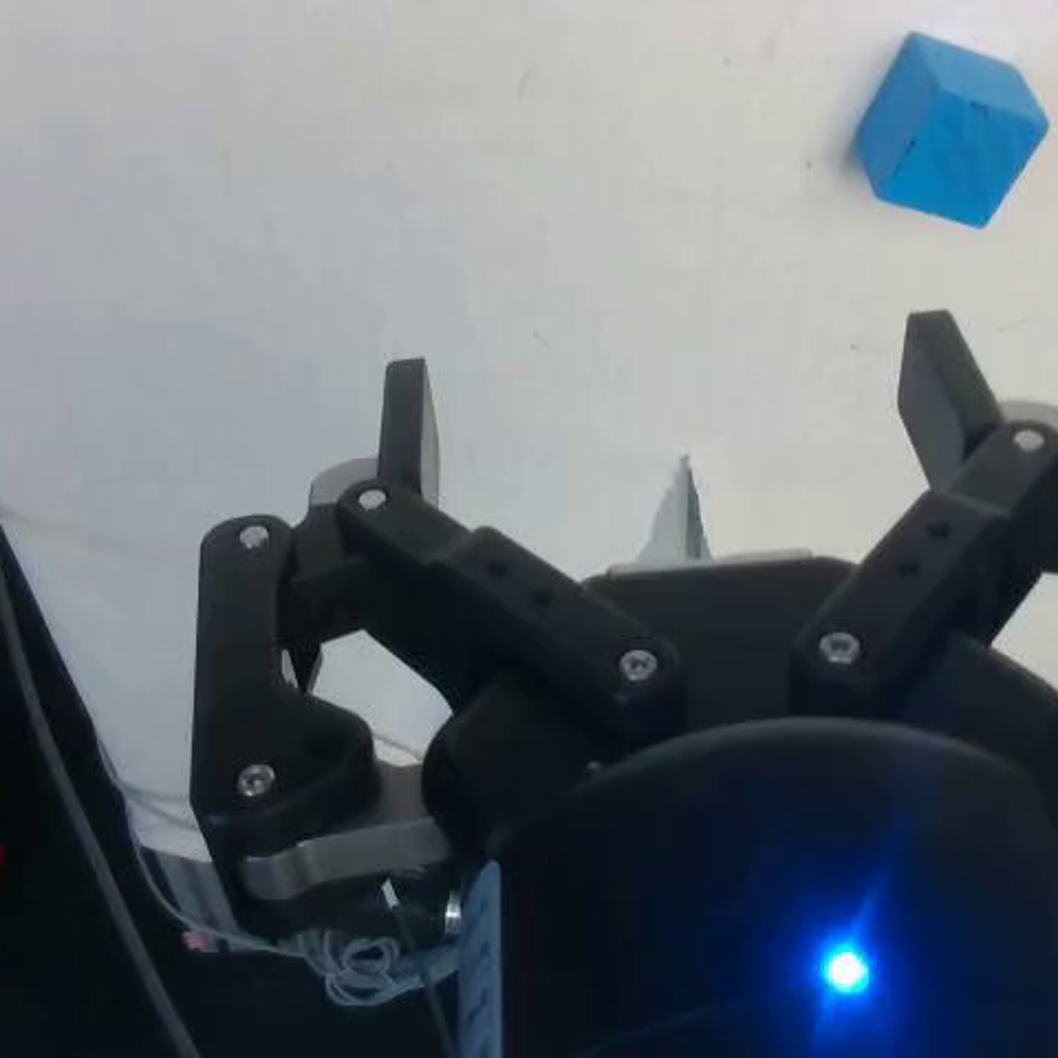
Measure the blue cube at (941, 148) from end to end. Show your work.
Actual size ≈ 6.9 cm
Edges: (911, 210), (989, 55)
Size in the image = sqrt((989 - 911)^2 + (210 - 55)^2) = 174 px
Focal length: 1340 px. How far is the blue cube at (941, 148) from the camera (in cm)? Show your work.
Distance = focal length * actual size / size in the image = 1340 * 6.9 / 174 = 53.1 cm
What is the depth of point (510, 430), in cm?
69.0
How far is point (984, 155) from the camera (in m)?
0.525
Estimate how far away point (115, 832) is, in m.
1.180
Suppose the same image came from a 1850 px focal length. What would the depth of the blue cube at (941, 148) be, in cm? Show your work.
Distance = focal length * actual size / size in the image = 1850 * 6.9 / 174 = 73.4 cm
